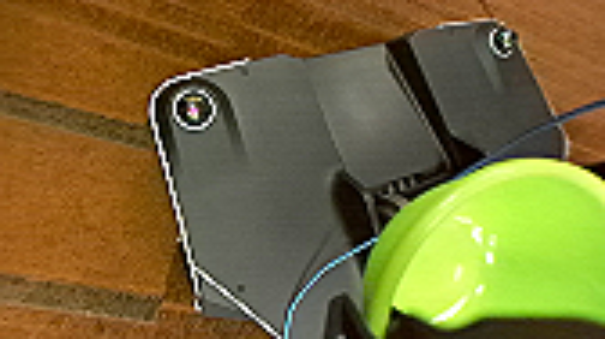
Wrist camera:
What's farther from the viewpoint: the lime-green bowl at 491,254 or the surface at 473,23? the surface at 473,23
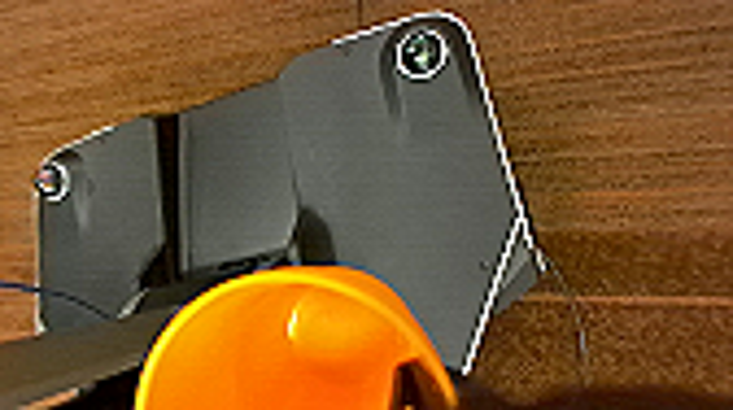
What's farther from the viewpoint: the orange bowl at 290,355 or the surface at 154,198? the surface at 154,198
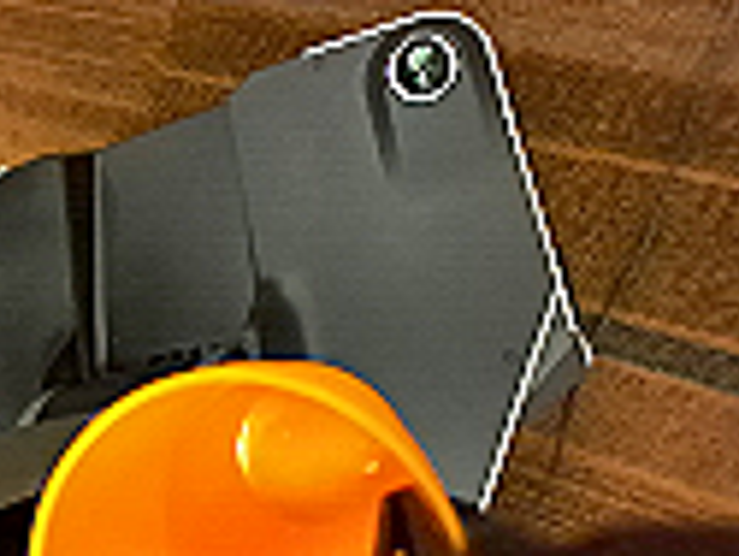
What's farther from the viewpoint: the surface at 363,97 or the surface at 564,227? the surface at 564,227
